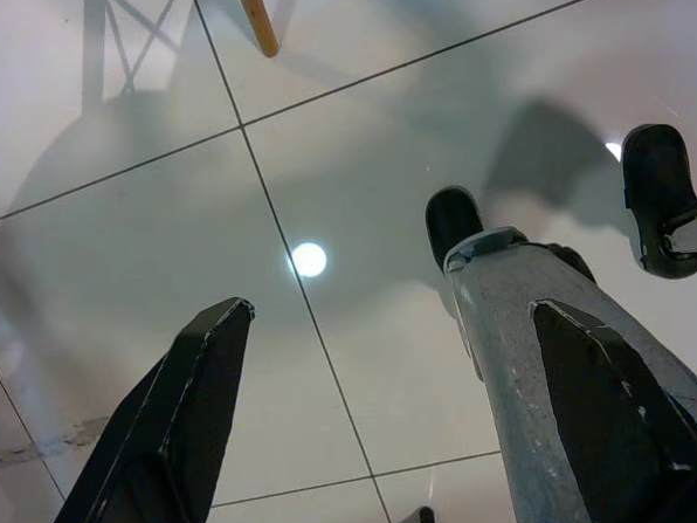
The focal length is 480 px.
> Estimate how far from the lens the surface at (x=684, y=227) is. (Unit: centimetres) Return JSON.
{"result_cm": 51.0}
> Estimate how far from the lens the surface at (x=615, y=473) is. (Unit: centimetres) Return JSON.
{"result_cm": 7.7}
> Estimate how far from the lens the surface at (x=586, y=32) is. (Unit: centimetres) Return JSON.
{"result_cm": 54.2}
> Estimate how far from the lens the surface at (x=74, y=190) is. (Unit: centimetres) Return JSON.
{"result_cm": 68.5}
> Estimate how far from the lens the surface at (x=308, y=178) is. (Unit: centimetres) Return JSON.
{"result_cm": 62.9}
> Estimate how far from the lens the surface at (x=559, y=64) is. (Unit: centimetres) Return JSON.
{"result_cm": 55.5}
